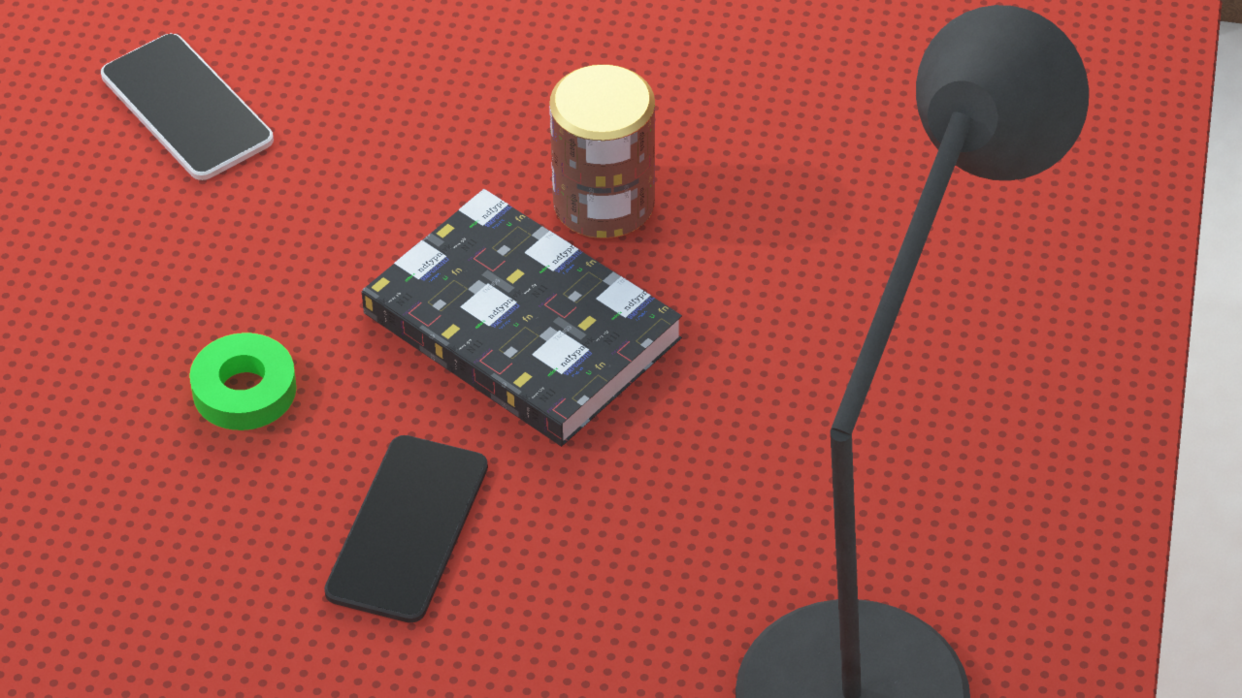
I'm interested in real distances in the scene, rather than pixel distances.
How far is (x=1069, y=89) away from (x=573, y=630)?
0.509 meters

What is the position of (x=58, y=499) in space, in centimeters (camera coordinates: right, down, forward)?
(-37.9, 10.2, 214.7)

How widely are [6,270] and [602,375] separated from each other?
445 mm

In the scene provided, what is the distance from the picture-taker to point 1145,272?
2271 mm

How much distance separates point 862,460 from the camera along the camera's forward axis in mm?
2163

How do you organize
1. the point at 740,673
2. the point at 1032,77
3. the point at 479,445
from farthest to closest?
1. the point at 479,445
2. the point at 740,673
3. the point at 1032,77

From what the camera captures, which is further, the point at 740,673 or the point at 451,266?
the point at 451,266

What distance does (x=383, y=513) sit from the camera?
6.978 ft

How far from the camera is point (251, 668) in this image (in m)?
2.057

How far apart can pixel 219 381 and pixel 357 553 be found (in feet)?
0.566

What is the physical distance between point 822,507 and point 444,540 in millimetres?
254

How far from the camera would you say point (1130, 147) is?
235.0 centimetres

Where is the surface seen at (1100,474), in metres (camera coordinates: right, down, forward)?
(0.325, 0.085, 2.153)

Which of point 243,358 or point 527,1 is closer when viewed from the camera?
point 243,358

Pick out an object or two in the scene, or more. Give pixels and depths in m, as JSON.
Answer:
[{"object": "phone", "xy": [407, 528], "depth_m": 2.118}]

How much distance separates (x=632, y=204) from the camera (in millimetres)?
2272

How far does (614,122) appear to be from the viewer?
2218mm

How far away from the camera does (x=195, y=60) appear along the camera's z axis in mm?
2406
